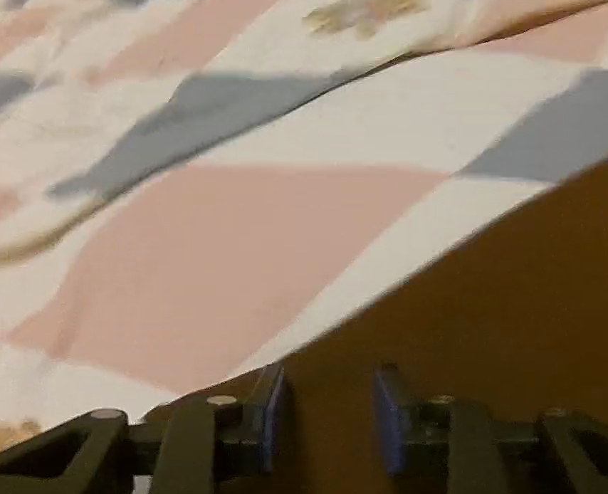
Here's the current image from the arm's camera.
farther target (the point at [189, 288], the point at [179, 487]): The point at [189, 288].
estimated depth of the point at [81, 89]: 37.7 cm.
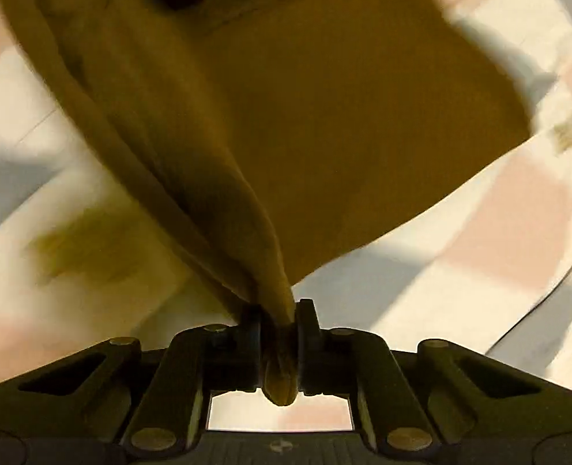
estimated depth of the point at [470, 271]: 31.1 cm.
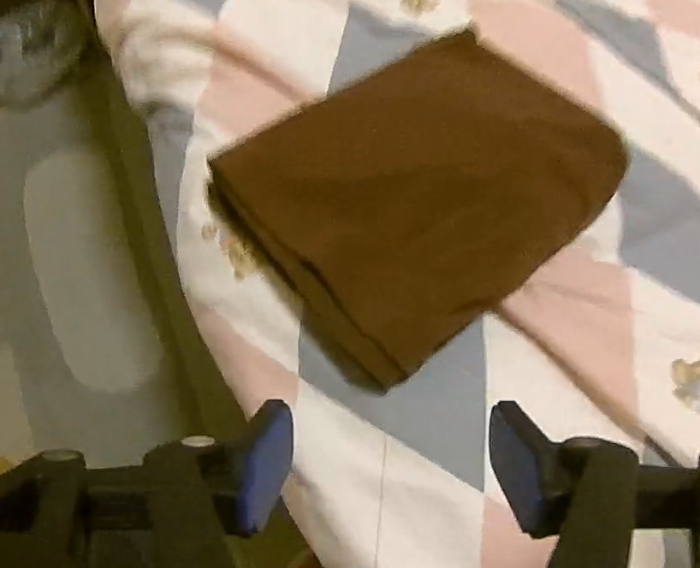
estimated depth of the point at [636, 415]: 38.9 cm.
